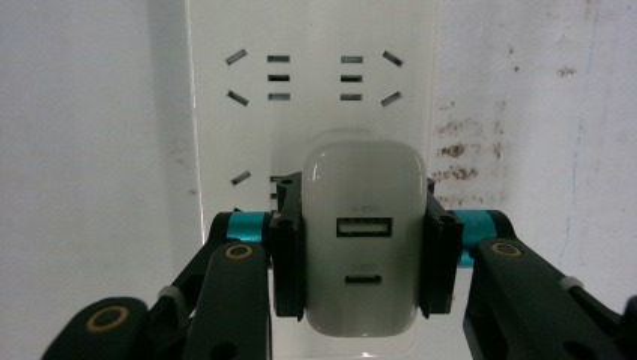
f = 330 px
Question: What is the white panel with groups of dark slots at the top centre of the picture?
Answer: It is a power strip with outlet sockets.

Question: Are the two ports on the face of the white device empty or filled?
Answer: Both are empty.

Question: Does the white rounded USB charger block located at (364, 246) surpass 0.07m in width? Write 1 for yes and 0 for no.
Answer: 0

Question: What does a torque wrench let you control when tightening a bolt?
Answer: It lets you control how much turning force is applied to the bolt.

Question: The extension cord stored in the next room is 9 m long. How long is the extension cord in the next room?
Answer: 9 m

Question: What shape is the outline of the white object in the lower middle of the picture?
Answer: It is an upright rectangle with rounded corners.

